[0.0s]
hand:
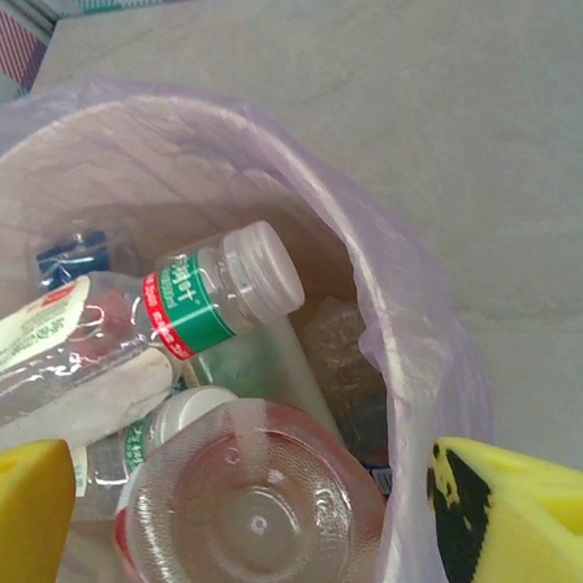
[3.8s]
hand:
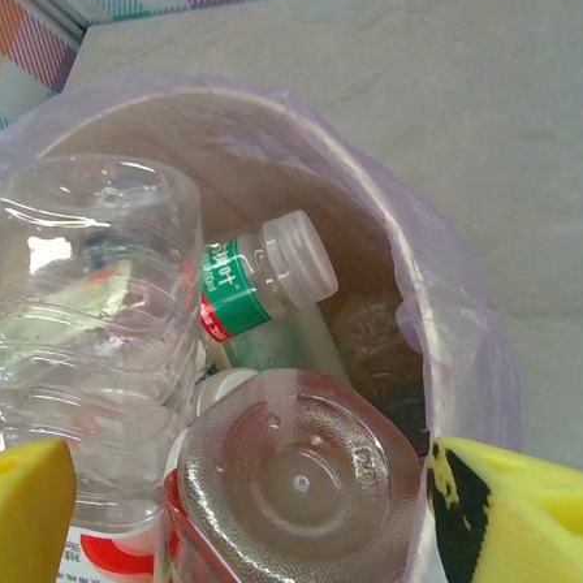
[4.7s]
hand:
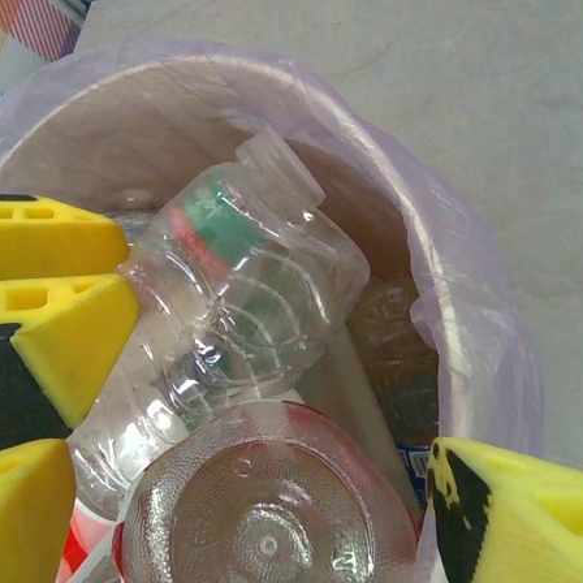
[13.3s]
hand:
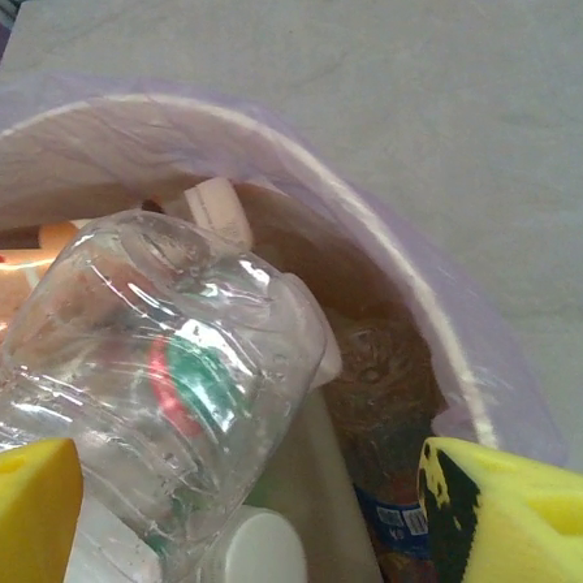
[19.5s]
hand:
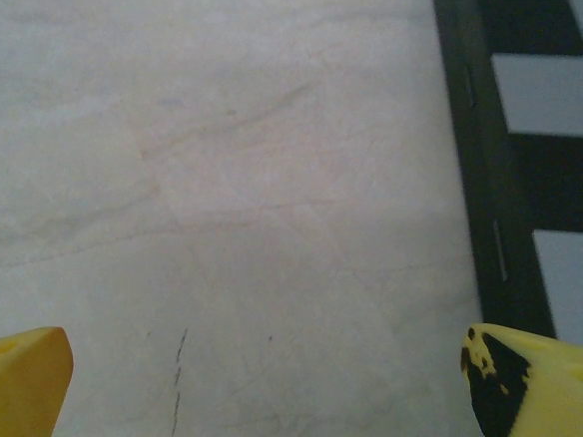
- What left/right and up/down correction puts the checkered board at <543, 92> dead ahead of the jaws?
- right by 4.3 inches, up by 1.7 inches
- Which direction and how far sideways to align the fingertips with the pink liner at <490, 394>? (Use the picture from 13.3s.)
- right by 1.9 inches
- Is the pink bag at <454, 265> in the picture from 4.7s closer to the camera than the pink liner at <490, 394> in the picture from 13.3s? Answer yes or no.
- no
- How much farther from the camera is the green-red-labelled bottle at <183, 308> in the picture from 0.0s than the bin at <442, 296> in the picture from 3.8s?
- 2.4 inches
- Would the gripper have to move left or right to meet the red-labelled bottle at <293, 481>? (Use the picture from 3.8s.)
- right
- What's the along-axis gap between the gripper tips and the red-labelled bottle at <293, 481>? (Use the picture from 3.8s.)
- 1.3 inches
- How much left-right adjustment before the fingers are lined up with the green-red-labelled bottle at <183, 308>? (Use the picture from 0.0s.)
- left by 1.0 inches
